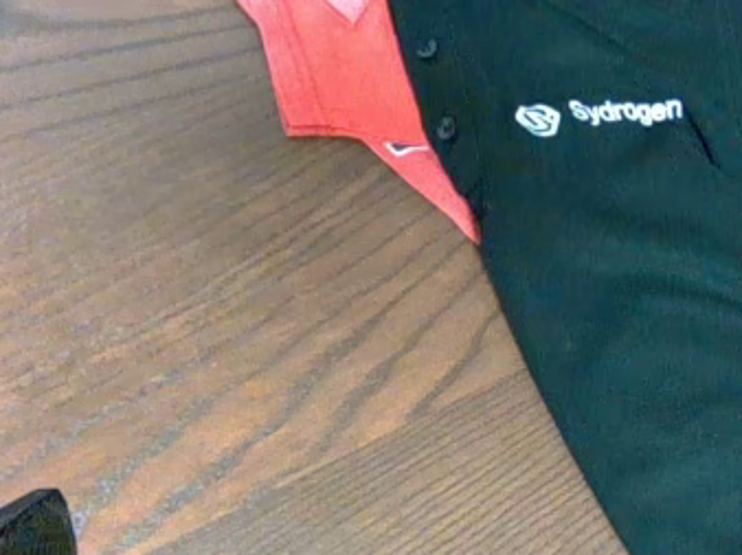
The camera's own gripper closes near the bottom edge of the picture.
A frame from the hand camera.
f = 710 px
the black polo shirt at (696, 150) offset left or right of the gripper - right by 13.9 cm
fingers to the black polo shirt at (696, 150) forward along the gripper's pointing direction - 28.2 cm
